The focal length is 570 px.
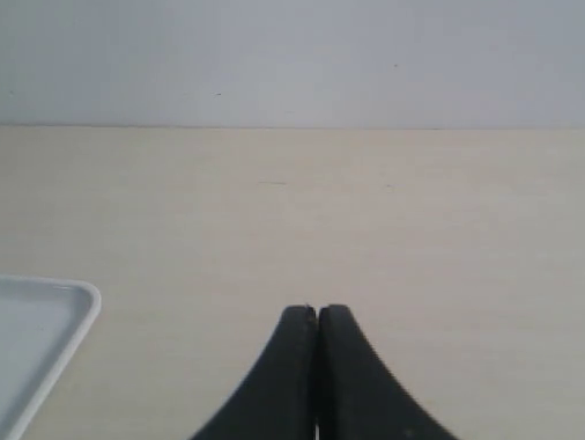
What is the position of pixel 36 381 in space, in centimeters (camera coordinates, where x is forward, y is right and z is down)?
(35.8, -15.4, 9.7)

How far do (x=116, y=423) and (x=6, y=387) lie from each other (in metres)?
0.077

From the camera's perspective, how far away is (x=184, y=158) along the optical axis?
606mm

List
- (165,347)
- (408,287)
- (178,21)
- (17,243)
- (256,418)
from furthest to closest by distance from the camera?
(178,21), (17,243), (408,287), (165,347), (256,418)

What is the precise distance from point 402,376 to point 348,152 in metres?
0.311

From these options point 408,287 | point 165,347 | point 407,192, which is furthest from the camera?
point 407,192

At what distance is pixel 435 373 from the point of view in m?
0.357

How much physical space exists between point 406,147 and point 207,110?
0.234 metres

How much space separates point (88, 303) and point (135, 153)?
247mm

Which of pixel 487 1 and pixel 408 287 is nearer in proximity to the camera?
pixel 408 287

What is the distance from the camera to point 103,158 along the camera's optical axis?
1.995 feet

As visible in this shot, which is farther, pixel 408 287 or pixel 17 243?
pixel 17 243

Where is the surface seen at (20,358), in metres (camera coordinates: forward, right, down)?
(0.373, -0.171, 0.087)

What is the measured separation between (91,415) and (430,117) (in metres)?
0.480

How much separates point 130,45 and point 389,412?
616mm

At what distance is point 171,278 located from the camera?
0.438m

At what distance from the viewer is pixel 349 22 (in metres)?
0.598

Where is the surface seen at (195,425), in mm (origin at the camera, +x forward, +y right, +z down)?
(330, -54, 114)

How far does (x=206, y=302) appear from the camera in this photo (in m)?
0.414

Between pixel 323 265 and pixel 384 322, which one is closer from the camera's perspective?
pixel 384 322

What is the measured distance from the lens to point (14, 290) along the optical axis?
0.426 metres

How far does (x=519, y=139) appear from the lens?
637 mm

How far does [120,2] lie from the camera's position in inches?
23.52
